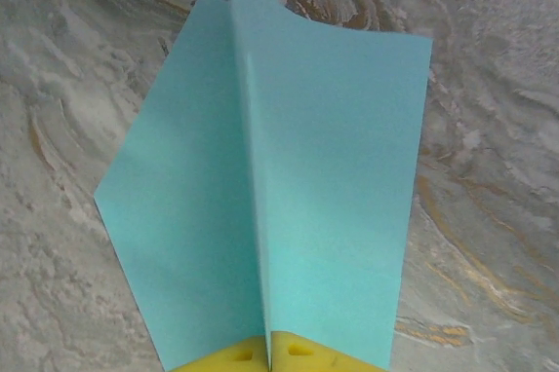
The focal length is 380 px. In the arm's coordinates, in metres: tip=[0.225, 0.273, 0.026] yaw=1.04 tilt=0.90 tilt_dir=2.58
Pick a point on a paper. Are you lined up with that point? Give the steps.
Paper: at (300, 220)
Where the gripper would land, going straight down: (269, 356)
Error right in the image: about 0.010 m
Error up in the image: about 0.040 m
Image right, in the arm's axes = (cos(yaw), sin(yaw)) = (cos(1.04), sin(1.04)) = (0.506, 0.862)
Image up, in the arm's axes = (-sin(yaw), cos(yaw)) = (-0.862, 0.506)
Move = error right * image right + error up * image up = 0.010 * (0.506, 0.862) + 0.040 * (-0.862, 0.506) = (-0.029, 0.029) m
Target = tip + move = (0.225, 0.273) + (-0.029, 0.029) = (0.196, 0.302) m
Distance to move = sqrt((-0.029)^2 + 0.029^2) = 0.041 m
Lined up (within 0.02 m)? 0.041 >= 0.02, so no
